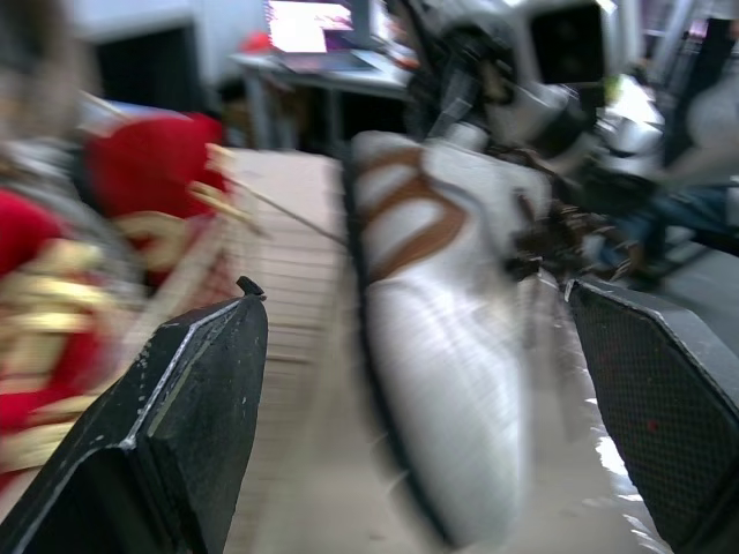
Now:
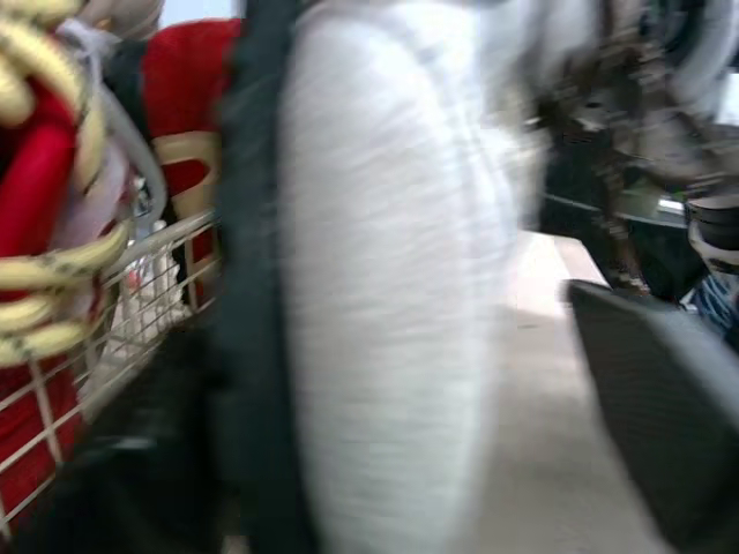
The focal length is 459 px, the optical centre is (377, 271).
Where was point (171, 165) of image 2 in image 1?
[132, 238]
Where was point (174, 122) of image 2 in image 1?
[128, 208]
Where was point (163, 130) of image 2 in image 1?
[120, 215]
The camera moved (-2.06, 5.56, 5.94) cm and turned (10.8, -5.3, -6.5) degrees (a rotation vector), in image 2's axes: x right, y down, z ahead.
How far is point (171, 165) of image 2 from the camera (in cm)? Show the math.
Same point in image 1: (132, 238)
Lens distortion: small
Corrected for the turn = (132, 238) rotated by (-10.8, 5.3, 6.5) degrees = (185, 300)
Shift in y = 300 - 165 = 135 px
Pixels from centre = 300 - 271 = 29 px
Depth = (focal length * move down - pixels from centre * move ahead) / shift = (459 * 5.56 - 29 * 5.94) / 135 = (2552.04 - 172.26) / 135 = 2379.78 / 135 = 17.6 cm
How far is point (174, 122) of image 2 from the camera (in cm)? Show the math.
Same point in image 1: (128, 208)
Lens distortion: small
Corrected for the turn = (128, 208) rotated by (-10.8, 5.3, 6.5) degrees = (187, 272)
Shift in y = 272 - 122 = 150 px
Pixels from centre = 272 - 271 = 1 px
Depth = (focal length * move down - pixels from centre * move ahead) / shift = (459 * 5.56 - 1 * 5.94) / 150 = (2552.04 - 5.94) / 150 = 2546.1 / 150 = 17.0 cm
